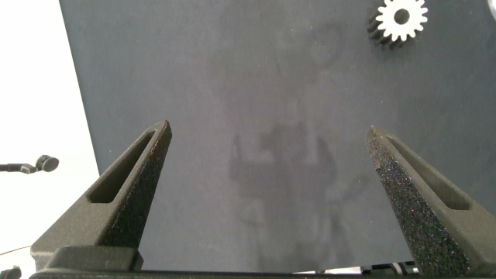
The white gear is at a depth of 26.6 cm.
